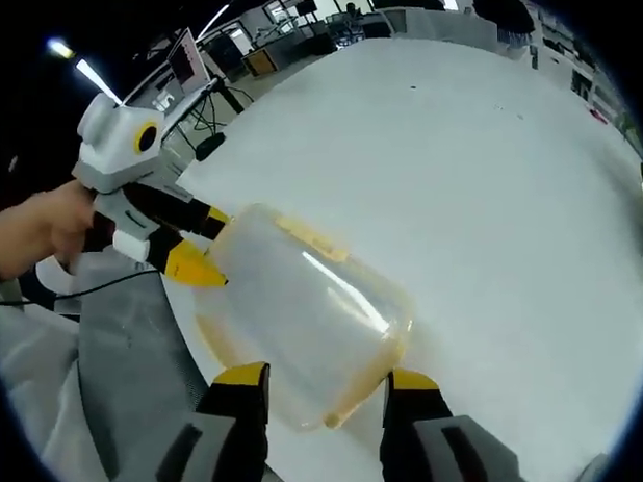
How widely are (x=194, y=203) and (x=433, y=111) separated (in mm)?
357

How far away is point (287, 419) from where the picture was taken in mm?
155

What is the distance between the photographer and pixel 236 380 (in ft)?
0.251

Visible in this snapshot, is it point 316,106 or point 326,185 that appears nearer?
point 326,185

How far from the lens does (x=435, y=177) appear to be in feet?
0.715

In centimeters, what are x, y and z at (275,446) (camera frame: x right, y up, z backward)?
(-4.7, -20.3, -14.3)

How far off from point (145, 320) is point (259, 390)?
1.125 feet

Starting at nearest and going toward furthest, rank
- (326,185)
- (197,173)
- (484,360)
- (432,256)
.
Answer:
(484,360) → (432,256) → (326,185) → (197,173)

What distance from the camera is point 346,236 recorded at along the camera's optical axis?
225 mm

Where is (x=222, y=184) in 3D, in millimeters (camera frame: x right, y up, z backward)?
(-191, 112, -384)

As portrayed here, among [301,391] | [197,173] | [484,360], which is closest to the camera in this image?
[484,360]

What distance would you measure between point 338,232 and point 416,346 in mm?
136

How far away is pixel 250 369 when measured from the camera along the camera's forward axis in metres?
0.089

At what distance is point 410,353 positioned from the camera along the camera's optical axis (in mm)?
151

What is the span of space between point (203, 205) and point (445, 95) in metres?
0.423

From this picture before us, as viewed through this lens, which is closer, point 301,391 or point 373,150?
point 301,391

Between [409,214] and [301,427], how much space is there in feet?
0.768

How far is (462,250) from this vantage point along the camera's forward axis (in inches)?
6.77

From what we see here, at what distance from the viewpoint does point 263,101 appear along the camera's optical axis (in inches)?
21.75

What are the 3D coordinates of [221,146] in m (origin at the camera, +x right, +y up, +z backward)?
(-0.261, 0.253, -0.495)

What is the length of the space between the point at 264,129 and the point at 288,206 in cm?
26.7

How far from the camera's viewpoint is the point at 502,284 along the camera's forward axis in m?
0.142
